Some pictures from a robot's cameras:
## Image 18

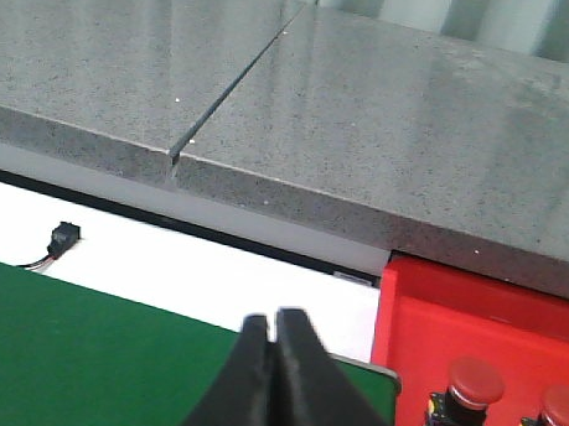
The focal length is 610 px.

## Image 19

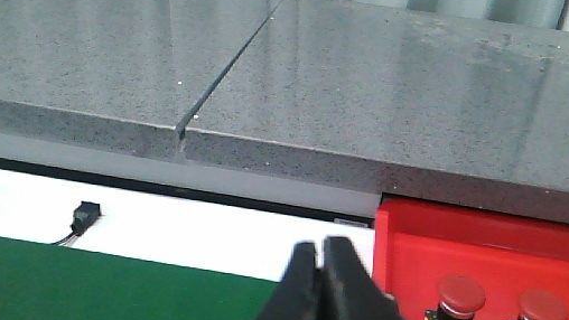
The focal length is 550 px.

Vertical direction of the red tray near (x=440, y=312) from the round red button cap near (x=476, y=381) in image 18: up
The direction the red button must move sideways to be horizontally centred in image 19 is left.
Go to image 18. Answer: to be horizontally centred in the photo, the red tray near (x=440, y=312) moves left.
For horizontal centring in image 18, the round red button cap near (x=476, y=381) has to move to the left.
